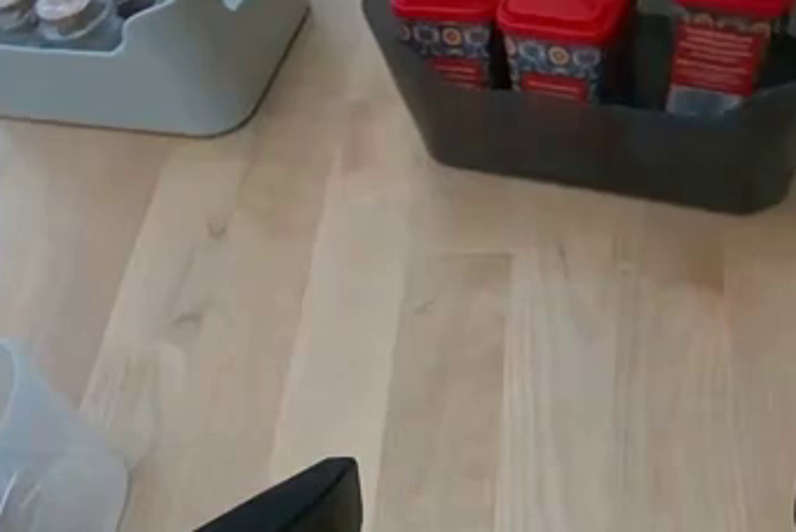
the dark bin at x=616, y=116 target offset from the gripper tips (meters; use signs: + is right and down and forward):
(0.035, -0.048, 0.230)
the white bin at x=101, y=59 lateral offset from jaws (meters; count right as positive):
-0.205
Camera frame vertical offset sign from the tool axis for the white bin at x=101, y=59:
up
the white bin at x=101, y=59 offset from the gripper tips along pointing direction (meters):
0.293
